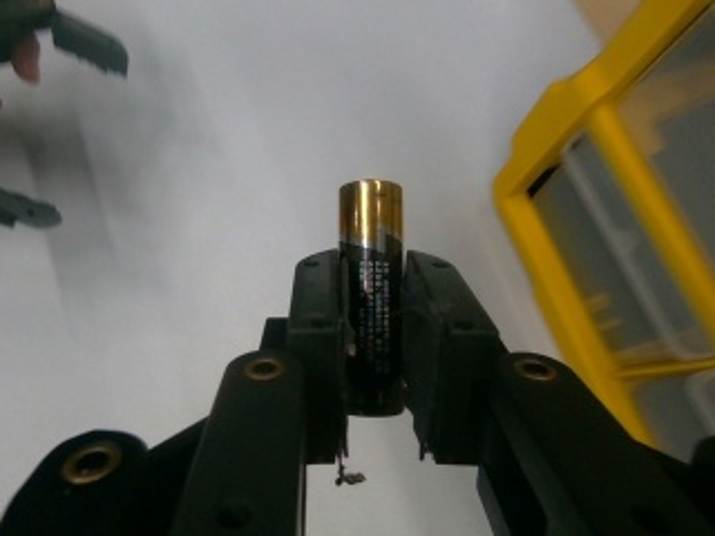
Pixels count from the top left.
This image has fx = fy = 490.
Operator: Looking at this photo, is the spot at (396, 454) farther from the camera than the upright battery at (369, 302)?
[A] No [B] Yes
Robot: B
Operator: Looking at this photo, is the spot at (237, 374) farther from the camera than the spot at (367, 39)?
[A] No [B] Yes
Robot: A
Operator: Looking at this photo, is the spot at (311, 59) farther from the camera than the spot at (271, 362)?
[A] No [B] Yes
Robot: B
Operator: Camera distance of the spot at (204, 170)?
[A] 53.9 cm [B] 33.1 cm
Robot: B
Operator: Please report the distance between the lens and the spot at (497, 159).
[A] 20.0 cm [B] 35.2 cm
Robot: B
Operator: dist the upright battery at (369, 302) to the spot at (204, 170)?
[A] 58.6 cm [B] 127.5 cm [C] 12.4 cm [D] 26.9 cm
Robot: D
